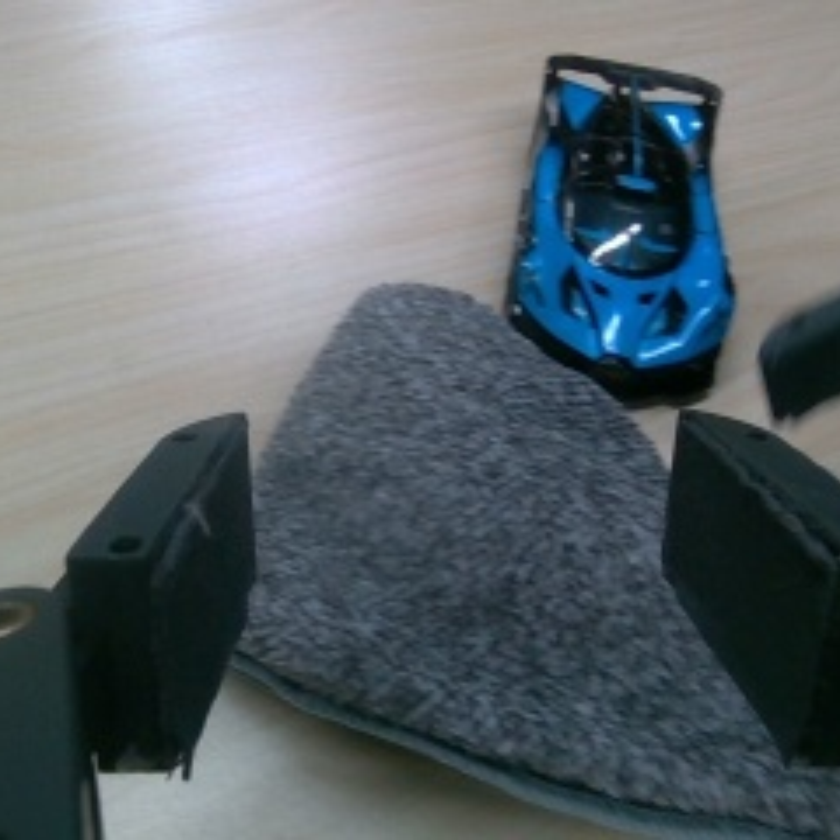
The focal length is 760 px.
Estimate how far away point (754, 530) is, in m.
0.077
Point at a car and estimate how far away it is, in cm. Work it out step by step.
Location: (617, 278)
Endpoints: (519, 213), (723, 246)
Span in pixels = sqrt((723 - 519)^2 + (246 - 213)^2) = 207 px
Real span: about 6.6 cm
Depth = focal length * real span / span in pixels = 760 * 6.6 / 207 = 24.2 cm
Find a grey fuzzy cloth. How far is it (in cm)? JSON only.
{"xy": [467, 621], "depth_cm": 15.5}
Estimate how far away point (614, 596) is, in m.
0.166
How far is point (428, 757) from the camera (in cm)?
15.9
